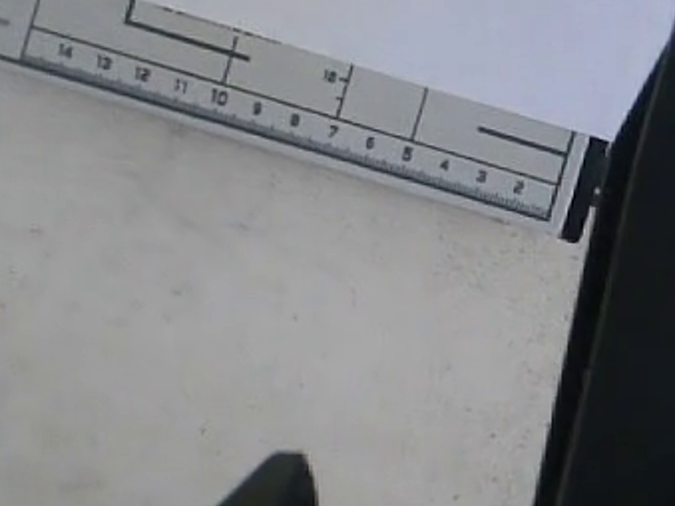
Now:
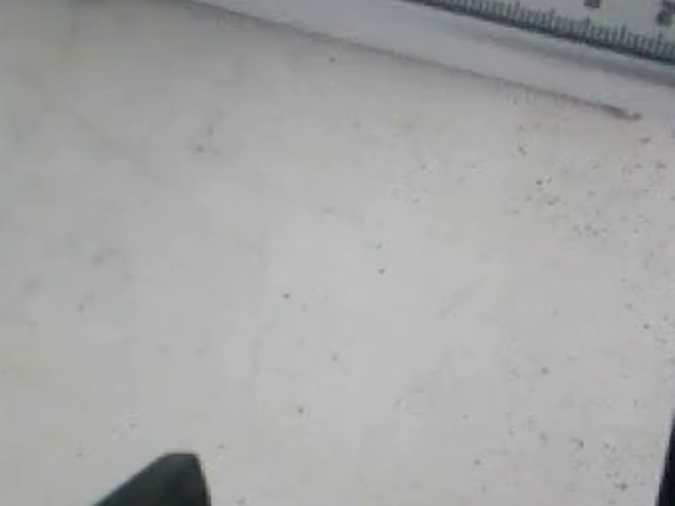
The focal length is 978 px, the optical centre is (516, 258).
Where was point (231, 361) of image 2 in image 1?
[260, 356]
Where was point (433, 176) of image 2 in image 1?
[387, 250]
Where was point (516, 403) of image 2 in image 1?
[432, 386]
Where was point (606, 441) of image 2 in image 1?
[483, 409]
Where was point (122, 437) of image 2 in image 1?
[190, 400]
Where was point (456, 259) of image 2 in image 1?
[399, 300]
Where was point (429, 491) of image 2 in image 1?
[378, 436]
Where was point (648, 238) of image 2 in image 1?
[512, 292]
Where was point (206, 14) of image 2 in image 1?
[251, 146]
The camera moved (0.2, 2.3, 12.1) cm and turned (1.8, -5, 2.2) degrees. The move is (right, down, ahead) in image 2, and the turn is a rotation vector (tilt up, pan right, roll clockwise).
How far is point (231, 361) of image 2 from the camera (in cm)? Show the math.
Same point in image 1: (260, 356)
Lens distortion: small
With the camera's turn undone = (260, 356) rotated by (-1.8, 5, -2.2) degrees = (353, 393)
Disparity in x = 353 - 231 = 122 px
Pixels from centre = 353 - 516 = -163 px
Depth = (focal length · move right - pixels from centre · move ahead) / disparity = (978 · 0.2 - (-163) · 12.1) / 122 = (195.6 - (-1972.3)) / 122 = 2167.9 / 122 = 17.8 cm
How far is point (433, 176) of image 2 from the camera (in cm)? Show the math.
Same point in image 1: (387, 250)
Lens distortion: small
With the camera's turn undone = (387, 250) rotated by (-1.8, 5, -2.2) degrees = (473, 284)
Disparity in y = 284 - 176 = 108 px
Pixels from centre = 284 - 258 = 26 px
Depth = (focal length · move down - pixels from centre · move ahead) / disparity = (978 · 2.3 - 26 · 12.1) / 108 = (2249.4 - 314.6) / 108 = 1934.8 / 108 = 17.9 cm
